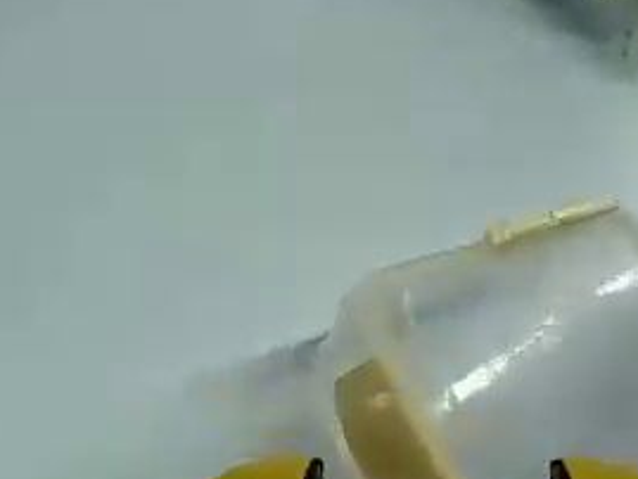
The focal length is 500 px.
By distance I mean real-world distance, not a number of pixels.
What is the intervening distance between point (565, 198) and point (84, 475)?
13.03 inches

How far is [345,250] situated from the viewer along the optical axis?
233 mm

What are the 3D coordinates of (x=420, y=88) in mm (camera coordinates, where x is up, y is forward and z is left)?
(102, 326, -66)

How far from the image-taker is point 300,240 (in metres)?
0.23

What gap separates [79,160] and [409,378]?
17.0 cm

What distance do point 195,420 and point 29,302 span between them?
77 millimetres

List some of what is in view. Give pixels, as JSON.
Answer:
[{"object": "clear plastic container", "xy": [520, 366]}]

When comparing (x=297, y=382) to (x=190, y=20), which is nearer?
(x=297, y=382)

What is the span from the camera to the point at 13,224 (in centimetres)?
18.1

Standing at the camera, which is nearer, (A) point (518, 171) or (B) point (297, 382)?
(B) point (297, 382)

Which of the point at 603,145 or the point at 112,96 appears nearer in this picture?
the point at 112,96

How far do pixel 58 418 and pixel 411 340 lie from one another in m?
0.12

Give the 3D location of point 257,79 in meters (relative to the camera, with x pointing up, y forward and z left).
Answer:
(0.088, 0.273, 0.037)

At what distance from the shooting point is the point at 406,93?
0.32 m

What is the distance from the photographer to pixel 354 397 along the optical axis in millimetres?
128

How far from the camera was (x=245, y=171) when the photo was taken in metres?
0.24

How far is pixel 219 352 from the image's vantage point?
18.7 centimetres

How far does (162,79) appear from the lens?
24.8 centimetres
